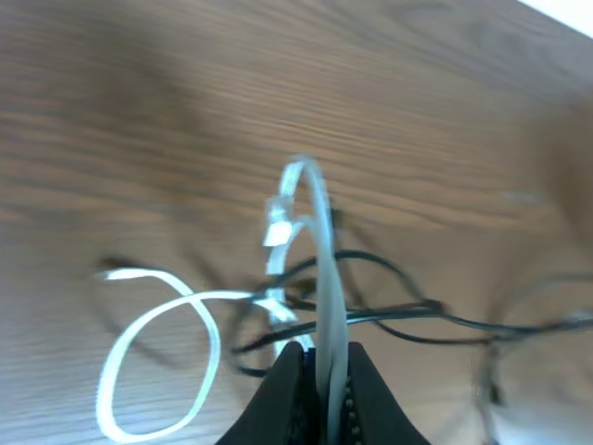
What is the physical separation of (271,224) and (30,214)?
0.525 feet

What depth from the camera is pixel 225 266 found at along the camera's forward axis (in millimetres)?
310

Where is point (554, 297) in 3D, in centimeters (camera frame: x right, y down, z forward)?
(33.6, 9.8, 49.8)

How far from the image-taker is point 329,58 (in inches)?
15.25

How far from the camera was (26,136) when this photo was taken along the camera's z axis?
0.869 ft

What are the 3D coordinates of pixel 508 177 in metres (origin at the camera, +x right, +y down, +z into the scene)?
(0.269, -0.057, 0.490)

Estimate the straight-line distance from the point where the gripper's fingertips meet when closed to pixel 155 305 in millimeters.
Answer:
216

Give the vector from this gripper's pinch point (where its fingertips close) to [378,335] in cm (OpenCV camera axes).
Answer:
(7.0, 7.0, 26.9)

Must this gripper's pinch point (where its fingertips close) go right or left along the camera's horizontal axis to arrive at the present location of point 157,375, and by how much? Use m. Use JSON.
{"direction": "left", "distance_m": 0.099}

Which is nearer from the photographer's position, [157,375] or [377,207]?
[157,375]

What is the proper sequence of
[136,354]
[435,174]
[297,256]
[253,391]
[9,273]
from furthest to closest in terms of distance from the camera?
[435,174] > [297,256] > [253,391] > [136,354] > [9,273]

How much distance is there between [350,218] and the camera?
37.0 centimetres

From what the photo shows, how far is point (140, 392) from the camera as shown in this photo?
0.27m

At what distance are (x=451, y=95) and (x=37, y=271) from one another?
440 mm

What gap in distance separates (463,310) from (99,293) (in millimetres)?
346

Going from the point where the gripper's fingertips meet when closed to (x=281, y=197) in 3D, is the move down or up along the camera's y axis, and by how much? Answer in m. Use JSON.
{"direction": "up", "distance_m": 0.055}

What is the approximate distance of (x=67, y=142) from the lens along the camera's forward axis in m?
0.27

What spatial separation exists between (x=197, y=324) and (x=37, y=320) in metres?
0.10

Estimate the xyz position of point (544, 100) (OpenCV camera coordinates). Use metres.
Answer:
(0.363, -0.178, 0.560)

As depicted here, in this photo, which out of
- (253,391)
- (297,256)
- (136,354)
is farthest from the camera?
(297,256)

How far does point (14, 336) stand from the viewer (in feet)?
0.81

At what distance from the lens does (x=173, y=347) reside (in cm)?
28.5

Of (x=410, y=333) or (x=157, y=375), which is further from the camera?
(x=410, y=333)

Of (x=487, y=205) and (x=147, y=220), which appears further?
(x=487, y=205)

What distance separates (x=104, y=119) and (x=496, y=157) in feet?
1.42

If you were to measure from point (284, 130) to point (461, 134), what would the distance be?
233 millimetres

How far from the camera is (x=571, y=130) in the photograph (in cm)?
58.3
